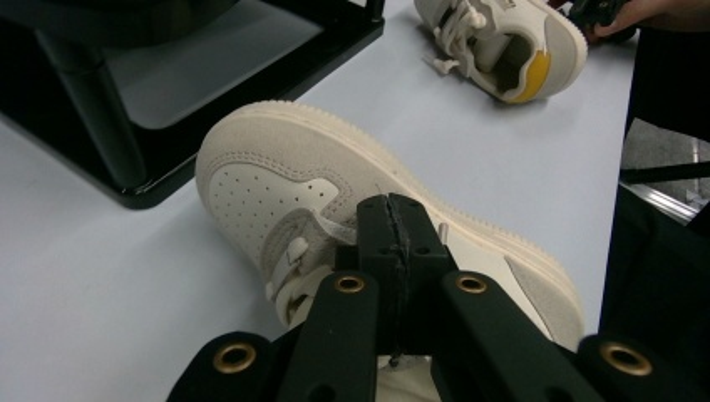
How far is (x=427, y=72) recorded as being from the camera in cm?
30.7

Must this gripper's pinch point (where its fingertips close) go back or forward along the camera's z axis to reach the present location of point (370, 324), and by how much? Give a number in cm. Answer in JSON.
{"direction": "back", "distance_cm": 5.3}

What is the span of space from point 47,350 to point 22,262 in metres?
0.047

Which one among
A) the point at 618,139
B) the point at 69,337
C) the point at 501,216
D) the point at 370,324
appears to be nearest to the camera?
the point at 370,324

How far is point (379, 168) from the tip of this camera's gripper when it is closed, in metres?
0.020

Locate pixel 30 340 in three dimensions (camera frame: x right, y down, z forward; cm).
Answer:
(-13.2, 5.7, 14.7)

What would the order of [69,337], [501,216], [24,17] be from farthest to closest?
[501,216] → [69,337] → [24,17]

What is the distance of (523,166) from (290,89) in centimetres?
17.1

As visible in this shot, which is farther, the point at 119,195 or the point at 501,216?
the point at 501,216

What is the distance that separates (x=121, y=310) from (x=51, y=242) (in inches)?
2.07

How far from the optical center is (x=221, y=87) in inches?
10.03

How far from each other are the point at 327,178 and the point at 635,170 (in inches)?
58.93

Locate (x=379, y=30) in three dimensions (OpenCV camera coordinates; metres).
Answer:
(0.021, -0.152, 0.323)

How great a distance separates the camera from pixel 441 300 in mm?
73

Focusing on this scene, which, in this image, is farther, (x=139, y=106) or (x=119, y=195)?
(x=139, y=106)

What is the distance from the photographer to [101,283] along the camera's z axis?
16.4 cm

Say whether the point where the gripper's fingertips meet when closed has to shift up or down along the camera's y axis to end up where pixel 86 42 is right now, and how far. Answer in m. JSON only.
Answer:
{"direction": "up", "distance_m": 0.061}

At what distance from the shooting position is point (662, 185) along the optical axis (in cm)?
127.3

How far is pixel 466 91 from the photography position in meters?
0.299

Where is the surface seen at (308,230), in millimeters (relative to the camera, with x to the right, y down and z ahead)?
(-15, 9, 117)

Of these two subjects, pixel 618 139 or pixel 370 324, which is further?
pixel 618 139

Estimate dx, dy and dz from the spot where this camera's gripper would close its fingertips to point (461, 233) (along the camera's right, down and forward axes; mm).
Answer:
(24, 3, 2)

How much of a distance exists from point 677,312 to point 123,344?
37.4cm

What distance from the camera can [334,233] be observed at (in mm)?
111

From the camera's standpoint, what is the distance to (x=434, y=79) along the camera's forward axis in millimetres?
302

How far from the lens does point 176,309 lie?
163 millimetres

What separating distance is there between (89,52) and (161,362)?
0.124 metres
